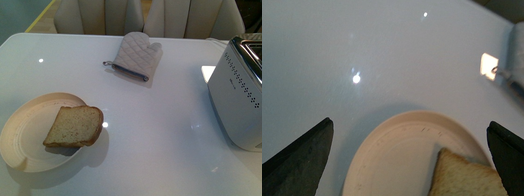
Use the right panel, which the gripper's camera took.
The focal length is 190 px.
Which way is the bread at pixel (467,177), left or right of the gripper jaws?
right
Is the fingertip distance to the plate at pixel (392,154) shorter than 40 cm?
yep
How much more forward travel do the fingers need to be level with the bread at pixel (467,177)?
~3.1 in
